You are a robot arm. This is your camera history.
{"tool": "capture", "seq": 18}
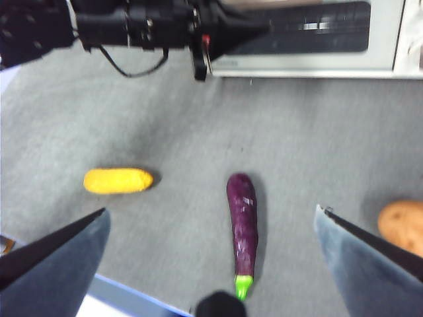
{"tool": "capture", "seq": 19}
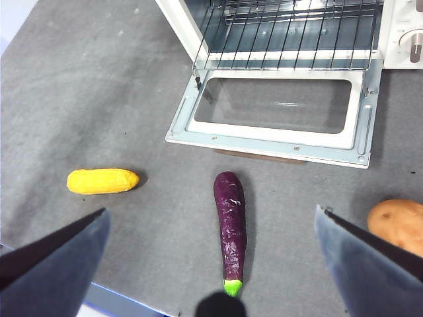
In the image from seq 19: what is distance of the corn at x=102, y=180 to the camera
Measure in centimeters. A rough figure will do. 48 centimeters
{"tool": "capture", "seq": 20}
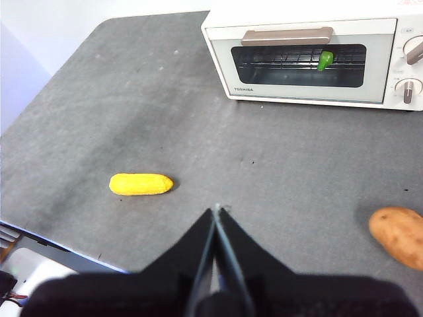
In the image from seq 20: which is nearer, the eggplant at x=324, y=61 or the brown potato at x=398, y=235 the brown potato
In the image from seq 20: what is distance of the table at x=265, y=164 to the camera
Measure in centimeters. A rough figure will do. 55 centimeters
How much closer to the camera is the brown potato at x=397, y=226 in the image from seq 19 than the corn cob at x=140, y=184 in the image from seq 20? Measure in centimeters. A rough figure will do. 26 centimeters
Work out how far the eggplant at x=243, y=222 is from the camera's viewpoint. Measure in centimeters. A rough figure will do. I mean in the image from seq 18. 39 centimeters
